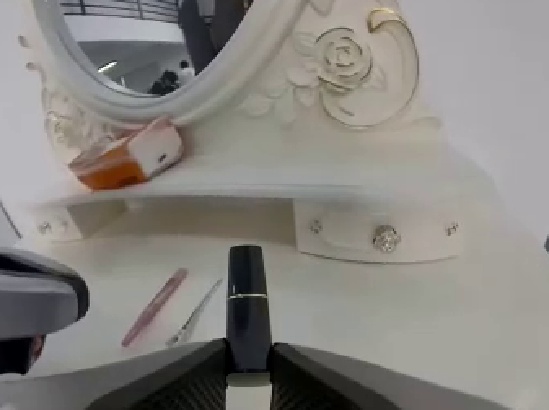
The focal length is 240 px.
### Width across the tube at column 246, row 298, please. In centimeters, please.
I'd say 2.0 cm.

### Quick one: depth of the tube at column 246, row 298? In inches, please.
Looks like 4.8 in.

